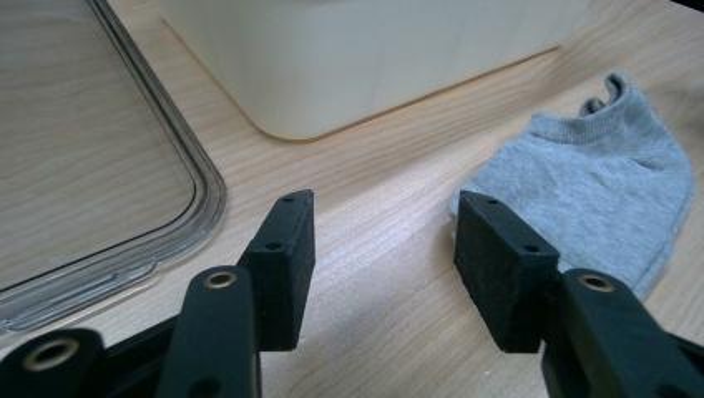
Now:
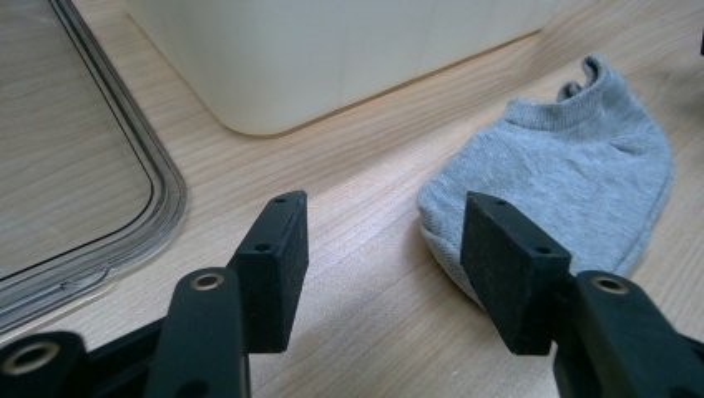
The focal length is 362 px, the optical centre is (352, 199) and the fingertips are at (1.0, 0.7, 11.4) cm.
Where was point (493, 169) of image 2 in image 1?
[521, 180]
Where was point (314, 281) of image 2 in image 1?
[349, 281]
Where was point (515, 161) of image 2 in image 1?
[541, 172]
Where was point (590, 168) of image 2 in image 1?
[613, 181]
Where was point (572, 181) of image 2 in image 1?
[595, 193]
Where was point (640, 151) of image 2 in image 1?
[660, 167]
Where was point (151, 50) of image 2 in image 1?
[187, 55]
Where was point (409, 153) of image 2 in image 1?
[436, 161]
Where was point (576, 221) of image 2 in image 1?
[601, 231]
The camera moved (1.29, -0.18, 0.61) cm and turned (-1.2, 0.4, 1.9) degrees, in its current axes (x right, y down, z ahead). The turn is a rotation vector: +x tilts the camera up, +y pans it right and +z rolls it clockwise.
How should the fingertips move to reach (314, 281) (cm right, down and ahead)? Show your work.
Same point in image 1: (349, 281)
Lens distortion: small
Corrected for the turn = (349, 281) rotated by (1.2, -0.4, -1.9) degrees = (349, 273)
Disparity in x = 349 − 314 = 35 px
Pixels from centre = 349 − 352 = -3 px
Depth = (focal length × move right − pixels from centre × move ahead) ÷ disparity = (362 × 1.29 − (-3) × 0.61) ÷ 35 = (466.98 − (-1.83)) ÷ 35 = 468.81 ÷ 35 = 13.4 cm
Right of the camera = (x − centre x) × depth ÷ focal length = (314 − 352) × 13.4 ÷ 362 = -1.4 cm
Down from the camera = (y − centre y) × depth ÷ focal length = (281 − 199) × 13.4 ÷ 362 = 3.0 cm
Offset = (right, down, depth) − fingertips = (-1.4, 3.0, 13.4) − (1.0, 0.7, 11.4) = (-2.4, 2.3, 2.0) cm
Between the fingers? no
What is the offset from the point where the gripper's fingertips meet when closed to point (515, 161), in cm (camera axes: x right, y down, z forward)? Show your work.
Same point in image 1: (541, 172)
Lens distortion: small
Corrected for the turn = (541, 172) rotated by (1.2, -0.4, -1.9) degrees = (537, 158)
Disparity in x = 537 − 515 = 22 px
Pixels from centre = 537 − 352 = 185 px
Depth = (focal length × move right − pixels from centre × move ahead) ÷ disparity = (362 × 1.29 − 185 × 0.61) ÷ 22 = (466.98 − 112.85) ÷ 22 = 354.13 ÷ 22 = 16.1 cm
Right of the camera = (x − centre x) × depth ÷ focal length = (515 − 352) × 16.1 ÷ 362 = 7.2 cm
Down from the camera = (y − centre y) × depth ÷ focal length = (161 − 199) × 16.1 ÷ 362 = -1.7 cm
Offset = (right, down, depth) − fingertips = (7.2, -1.7, 16.1) − (1.0, 0.7, 11.4) = (6.2, -2.4, 4.7) cm
Between the fingers? no
